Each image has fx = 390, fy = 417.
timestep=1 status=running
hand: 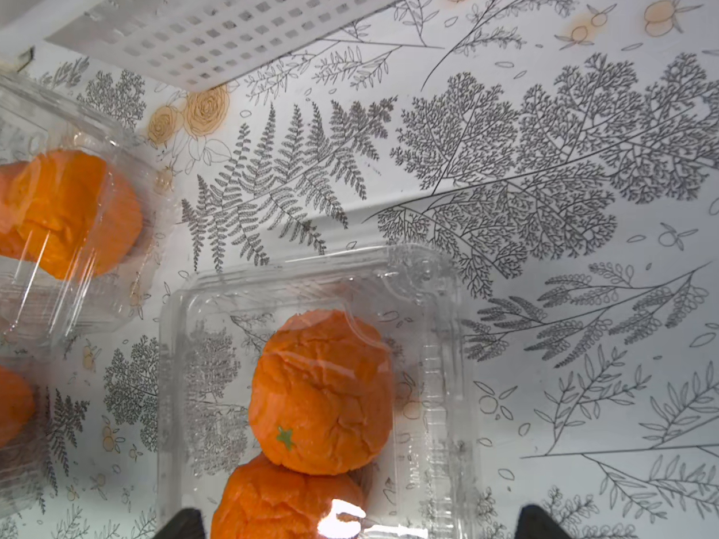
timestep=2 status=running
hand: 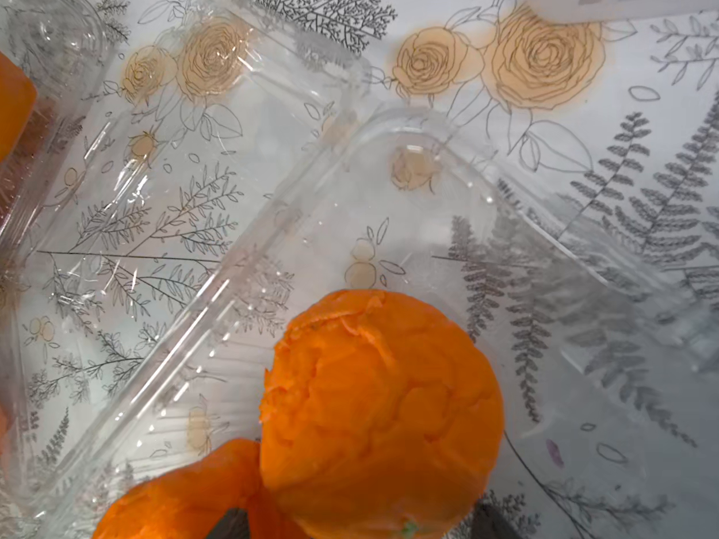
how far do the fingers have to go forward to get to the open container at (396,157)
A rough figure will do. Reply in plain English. The gripper's remaining advance to be level with the open container at (396,157) is 4 inches.
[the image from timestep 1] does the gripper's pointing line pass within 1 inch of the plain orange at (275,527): No
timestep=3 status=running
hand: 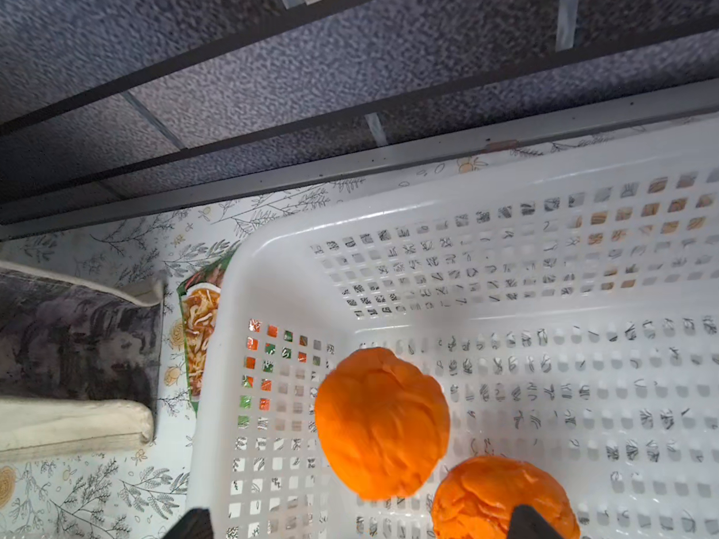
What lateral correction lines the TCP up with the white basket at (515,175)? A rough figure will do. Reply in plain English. The lateral shift required before the jaws line up with the white basket at (515,175) is 3 inches to the right.
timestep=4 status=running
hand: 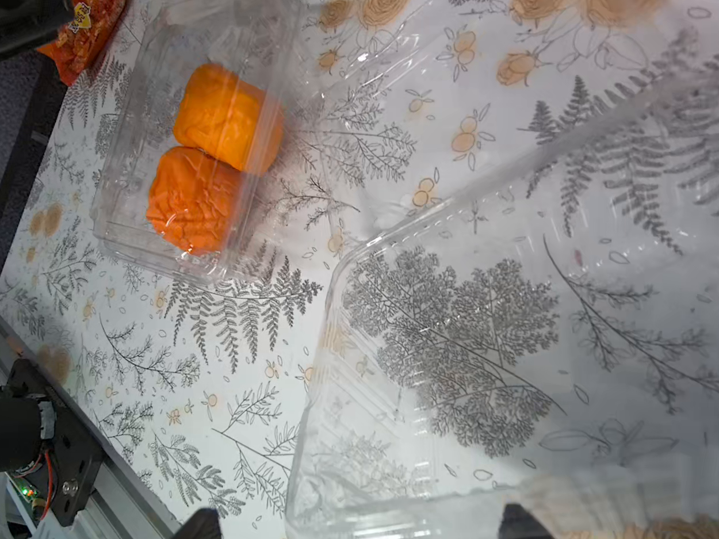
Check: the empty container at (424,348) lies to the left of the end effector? No
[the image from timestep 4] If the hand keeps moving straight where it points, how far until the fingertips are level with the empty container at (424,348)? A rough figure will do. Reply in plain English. The empty container at (424,348) lies ahead of the gripper tips, along the gripper axis, by 5 inches.
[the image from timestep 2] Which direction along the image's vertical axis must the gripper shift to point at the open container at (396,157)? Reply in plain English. The gripper, to aim squarely at the open container at (396,157), must move in the image up.
